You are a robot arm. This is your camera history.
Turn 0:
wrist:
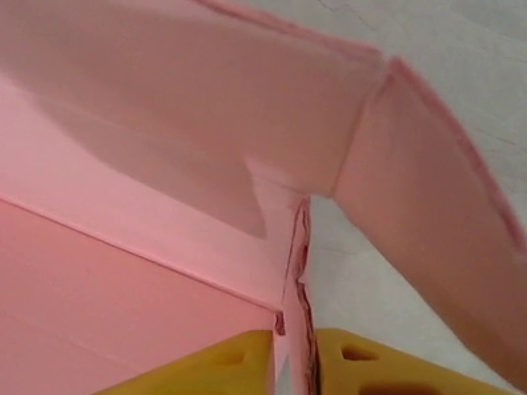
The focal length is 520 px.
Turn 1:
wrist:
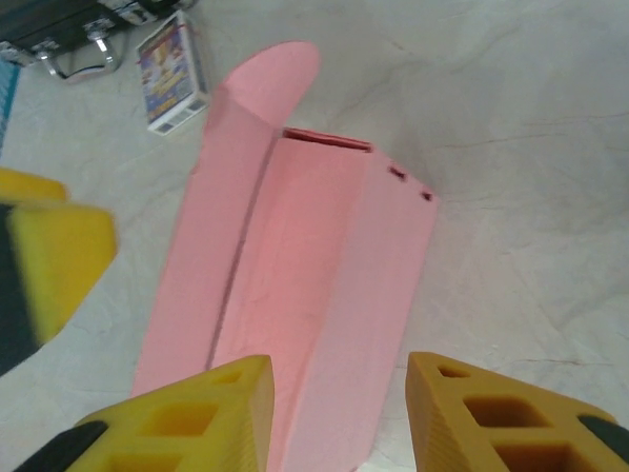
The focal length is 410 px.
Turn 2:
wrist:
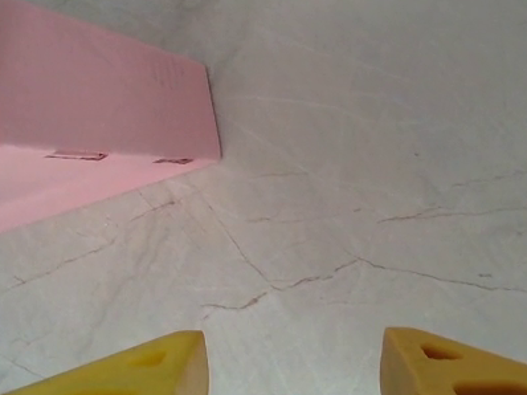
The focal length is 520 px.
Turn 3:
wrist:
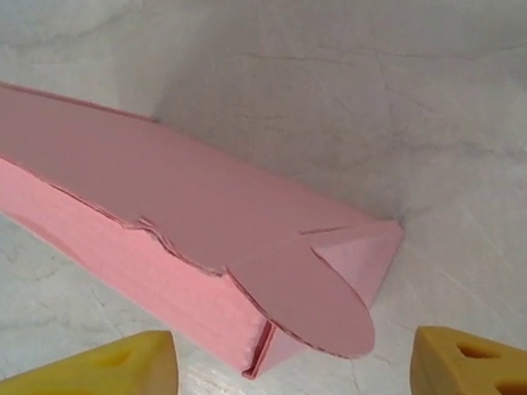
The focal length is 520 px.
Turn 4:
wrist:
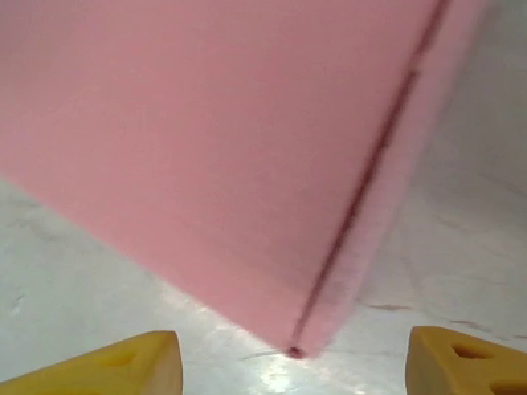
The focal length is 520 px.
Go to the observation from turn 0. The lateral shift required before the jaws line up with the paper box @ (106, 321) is 73 millimetres to the left.
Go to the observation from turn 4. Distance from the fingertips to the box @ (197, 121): 65 millimetres.
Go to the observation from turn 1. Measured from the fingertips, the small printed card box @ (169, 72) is 322 millimetres away.
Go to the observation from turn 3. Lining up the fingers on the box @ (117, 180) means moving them 47 millimetres to the left and 5 millimetres up.
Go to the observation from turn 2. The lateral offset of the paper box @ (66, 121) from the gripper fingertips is 60 millimetres to the left.
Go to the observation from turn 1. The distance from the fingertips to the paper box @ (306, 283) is 56 millimetres.
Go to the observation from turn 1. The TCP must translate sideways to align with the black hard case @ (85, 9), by 225 millimetres to the left.
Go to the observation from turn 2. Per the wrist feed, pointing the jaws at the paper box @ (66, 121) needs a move up.
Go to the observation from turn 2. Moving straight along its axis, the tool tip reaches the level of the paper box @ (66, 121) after 62 millimetres.
